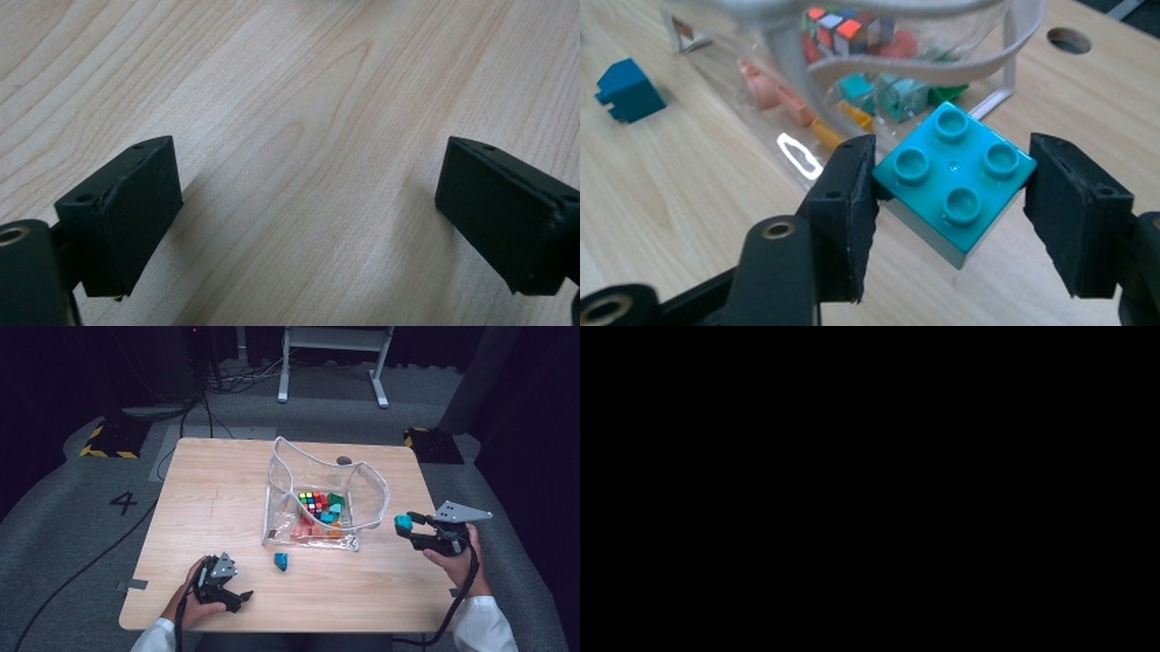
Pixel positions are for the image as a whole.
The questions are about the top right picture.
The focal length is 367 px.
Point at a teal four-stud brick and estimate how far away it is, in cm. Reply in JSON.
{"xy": [954, 170], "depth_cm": 9.1}
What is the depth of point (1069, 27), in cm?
42.1
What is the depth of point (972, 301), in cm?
22.0
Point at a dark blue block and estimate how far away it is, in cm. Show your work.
Position in the image: (627, 91)
Opposite edges: (612, 105), (648, 78)
Size in the image = √((648 − 612)² + (105 − 78)²) = 45 px
True size ≈ 3.1 cm
Depth = focal length × true size / size in the image = 367 × 3.1 / 45 = 25.3 cm
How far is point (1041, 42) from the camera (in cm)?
39.7
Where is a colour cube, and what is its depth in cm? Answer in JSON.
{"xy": [848, 29], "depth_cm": 28.2}
